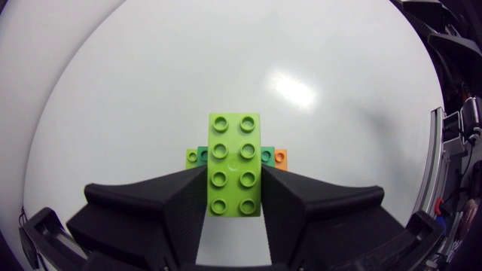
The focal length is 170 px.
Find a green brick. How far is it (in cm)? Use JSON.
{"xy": [235, 129], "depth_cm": 10.0}
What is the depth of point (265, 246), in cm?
16.6
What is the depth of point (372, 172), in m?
0.178
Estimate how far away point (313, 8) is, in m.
0.270
